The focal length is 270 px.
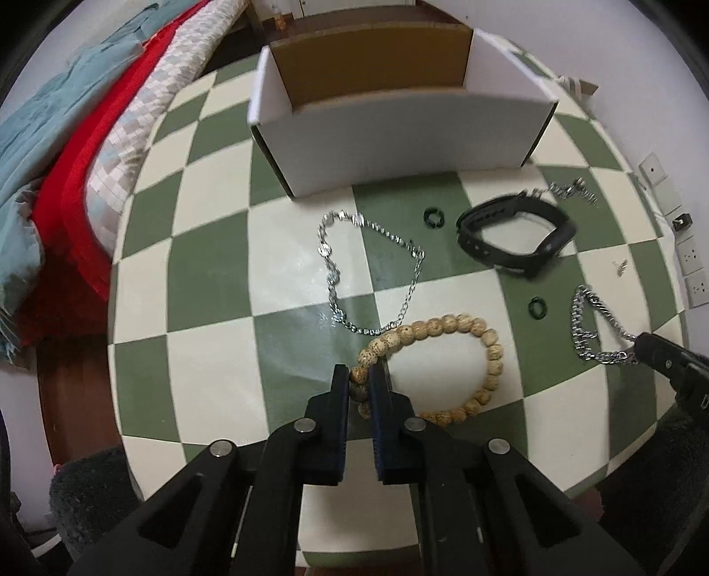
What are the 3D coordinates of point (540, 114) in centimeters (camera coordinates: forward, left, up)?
(11.0, -11.4, 11.5)

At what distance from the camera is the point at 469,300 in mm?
148

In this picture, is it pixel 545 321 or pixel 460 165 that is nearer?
pixel 545 321

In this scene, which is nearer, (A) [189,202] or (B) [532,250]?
(B) [532,250]

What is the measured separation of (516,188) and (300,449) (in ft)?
0.67

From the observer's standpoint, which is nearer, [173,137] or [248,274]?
[248,274]

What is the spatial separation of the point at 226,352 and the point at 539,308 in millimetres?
198

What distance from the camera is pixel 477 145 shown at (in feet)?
0.47

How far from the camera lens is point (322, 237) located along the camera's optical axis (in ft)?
0.55

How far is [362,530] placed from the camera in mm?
121

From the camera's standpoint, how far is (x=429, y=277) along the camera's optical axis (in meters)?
0.15

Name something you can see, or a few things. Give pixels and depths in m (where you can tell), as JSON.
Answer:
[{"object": "wooden bead bracelet", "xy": [470, 328]}, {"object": "open white cardboard box", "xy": [399, 138], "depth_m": 0.134}, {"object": "thin silver chain", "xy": [350, 275]}, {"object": "black watch band", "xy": [514, 235]}]

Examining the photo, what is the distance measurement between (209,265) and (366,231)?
0.366 ft

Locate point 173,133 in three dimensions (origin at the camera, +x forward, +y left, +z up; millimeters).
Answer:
(223, 219, 200)

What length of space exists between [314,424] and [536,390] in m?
0.14

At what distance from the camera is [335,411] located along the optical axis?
84mm

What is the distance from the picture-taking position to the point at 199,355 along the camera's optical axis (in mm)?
157

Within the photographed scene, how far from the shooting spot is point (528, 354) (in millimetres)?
137
